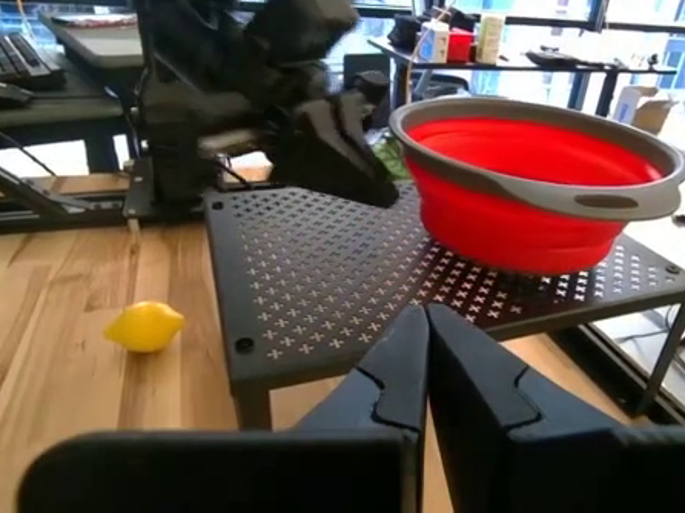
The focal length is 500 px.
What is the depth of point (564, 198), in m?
0.26
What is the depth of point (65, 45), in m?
1.05
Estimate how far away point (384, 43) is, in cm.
285.1
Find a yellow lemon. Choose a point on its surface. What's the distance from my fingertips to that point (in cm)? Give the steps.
Where the fingertips would meet: at (433, 323), depth ~ 10.9 cm
Yellow lemon: at (148, 323), depth ~ 42.1 cm
Ahead = object depth - fingertip depth = 42.1 - 10.9 = 31.2 cm
Right of the fingertips ~ -21.0 cm
Down from the fingertips ~ 5.3 cm
Total distance = sqrt(ahead**2 + right**2 + down**2) = sqrt(31.2**2 + (-21.0)**2 + 5.3**2) = 38.0 cm
